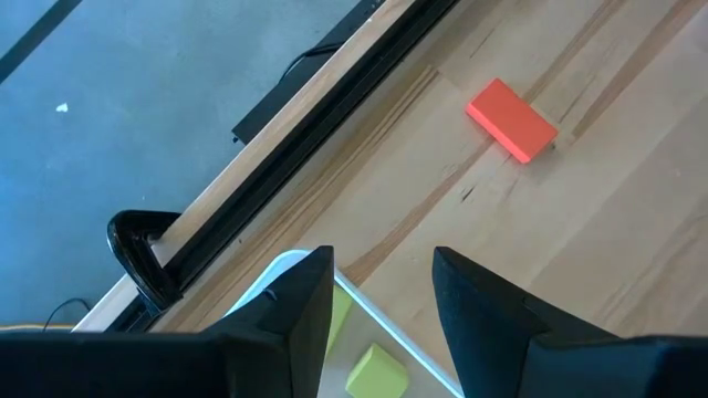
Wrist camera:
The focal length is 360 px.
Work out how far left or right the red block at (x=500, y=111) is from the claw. 9.4 cm right
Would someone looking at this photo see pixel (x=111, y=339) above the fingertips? No
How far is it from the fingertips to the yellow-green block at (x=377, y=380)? About 15.6 cm
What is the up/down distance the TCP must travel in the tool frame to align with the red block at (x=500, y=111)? 2.9 cm up
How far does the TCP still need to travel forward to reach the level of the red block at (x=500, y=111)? About 17.1 cm
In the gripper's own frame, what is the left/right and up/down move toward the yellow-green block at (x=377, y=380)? 0.3 cm right, 13.3 cm down
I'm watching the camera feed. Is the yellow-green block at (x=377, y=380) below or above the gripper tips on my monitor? Below
